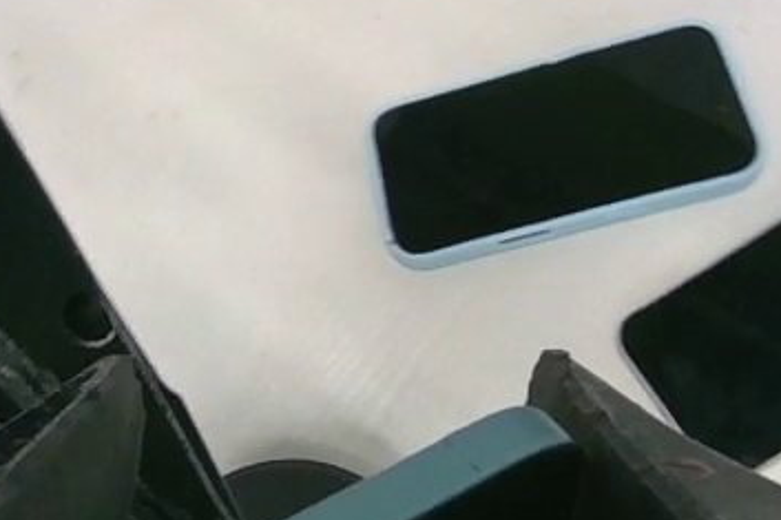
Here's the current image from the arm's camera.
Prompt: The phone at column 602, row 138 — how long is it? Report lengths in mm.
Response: Estimated 150 mm.

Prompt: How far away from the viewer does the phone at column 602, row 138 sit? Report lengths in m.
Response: Roughly 0.389 m.

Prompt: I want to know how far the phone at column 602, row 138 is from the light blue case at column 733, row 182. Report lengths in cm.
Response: About 5.3 cm.

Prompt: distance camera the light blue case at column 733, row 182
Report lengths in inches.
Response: Depth: 14.6 in.

